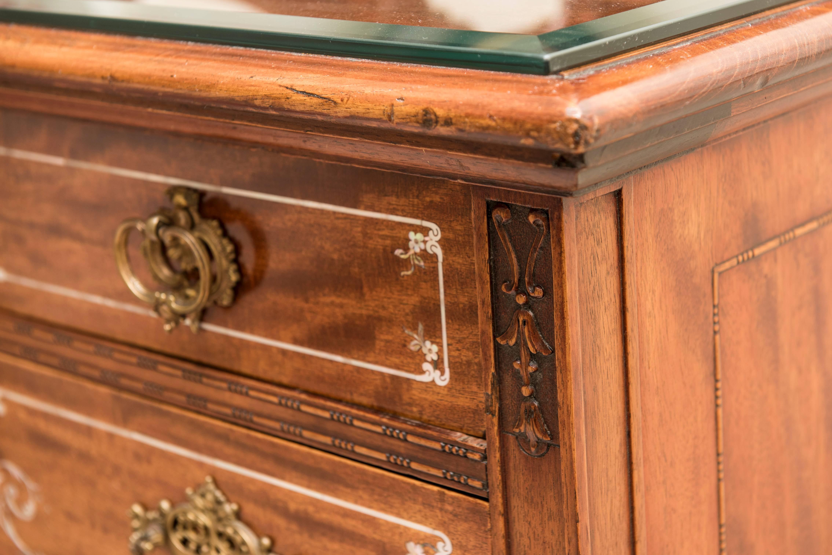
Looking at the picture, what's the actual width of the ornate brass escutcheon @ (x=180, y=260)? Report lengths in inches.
2.4
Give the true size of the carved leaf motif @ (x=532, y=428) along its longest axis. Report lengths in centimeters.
2.6
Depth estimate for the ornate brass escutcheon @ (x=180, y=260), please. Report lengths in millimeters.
825
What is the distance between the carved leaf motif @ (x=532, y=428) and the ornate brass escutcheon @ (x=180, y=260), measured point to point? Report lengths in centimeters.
24.3
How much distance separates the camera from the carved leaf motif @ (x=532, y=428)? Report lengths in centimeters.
69.0
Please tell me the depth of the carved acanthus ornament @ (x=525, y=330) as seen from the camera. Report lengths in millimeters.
679
